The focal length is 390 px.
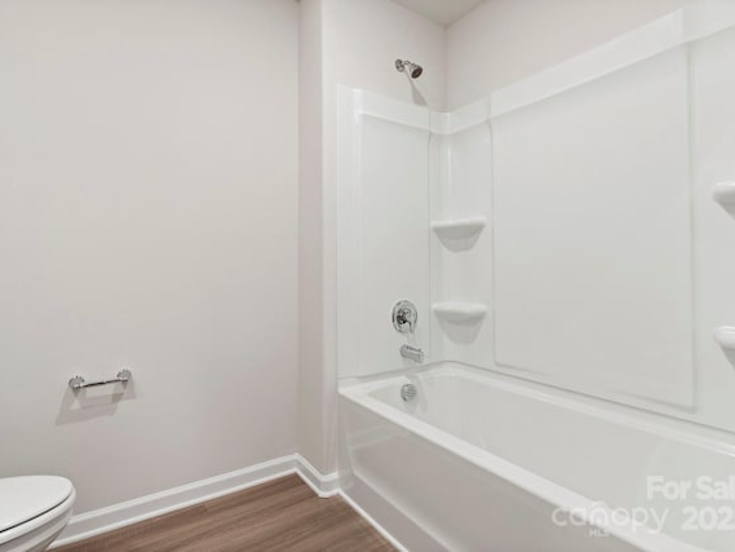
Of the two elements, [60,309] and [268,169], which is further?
[268,169]

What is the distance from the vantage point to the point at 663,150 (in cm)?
147

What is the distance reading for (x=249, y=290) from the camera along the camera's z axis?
2.06 metres

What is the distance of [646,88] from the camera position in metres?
1.51

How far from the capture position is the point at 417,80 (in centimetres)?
232

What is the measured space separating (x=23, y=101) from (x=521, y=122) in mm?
2182

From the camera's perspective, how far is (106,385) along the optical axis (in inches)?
66.9

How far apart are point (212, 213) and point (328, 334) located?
0.84m

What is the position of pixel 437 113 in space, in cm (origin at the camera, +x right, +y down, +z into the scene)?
(42, -99, 237)

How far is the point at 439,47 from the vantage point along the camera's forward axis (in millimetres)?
2454

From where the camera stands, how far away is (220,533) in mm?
1672

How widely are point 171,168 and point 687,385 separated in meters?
2.33

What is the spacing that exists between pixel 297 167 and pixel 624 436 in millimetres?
1997

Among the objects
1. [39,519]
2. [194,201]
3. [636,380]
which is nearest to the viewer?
[39,519]

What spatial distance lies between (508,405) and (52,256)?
2163 millimetres

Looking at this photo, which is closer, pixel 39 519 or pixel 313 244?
pixel 39 519

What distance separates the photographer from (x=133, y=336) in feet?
5.77

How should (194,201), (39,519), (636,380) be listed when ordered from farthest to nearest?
(194,201) → (636,380) → (39,519)

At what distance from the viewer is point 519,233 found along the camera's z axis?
1.98 m

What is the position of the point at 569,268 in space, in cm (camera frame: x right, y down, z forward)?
(92, -4, 178)

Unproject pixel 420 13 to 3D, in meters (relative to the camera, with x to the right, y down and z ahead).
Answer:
(0.32, -1.57, 2.33)

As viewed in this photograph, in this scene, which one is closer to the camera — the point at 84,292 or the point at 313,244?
the point at 84,292

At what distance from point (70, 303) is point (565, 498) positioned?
1926 mm
